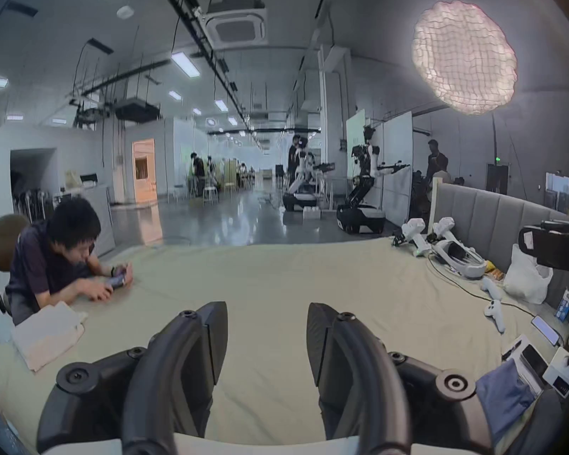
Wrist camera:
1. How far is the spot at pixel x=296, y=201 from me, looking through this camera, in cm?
398.9 centimeters, roughly.
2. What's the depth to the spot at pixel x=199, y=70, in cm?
About 344.1 centimeters from the camera.
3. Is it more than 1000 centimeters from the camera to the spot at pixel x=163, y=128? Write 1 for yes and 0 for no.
0
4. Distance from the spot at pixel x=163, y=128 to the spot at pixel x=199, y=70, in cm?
Roughly 291.8 centimeters.
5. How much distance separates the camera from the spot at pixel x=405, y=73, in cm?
475.9 centimeters or so.
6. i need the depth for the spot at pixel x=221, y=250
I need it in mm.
Looks like 979 millimeters.
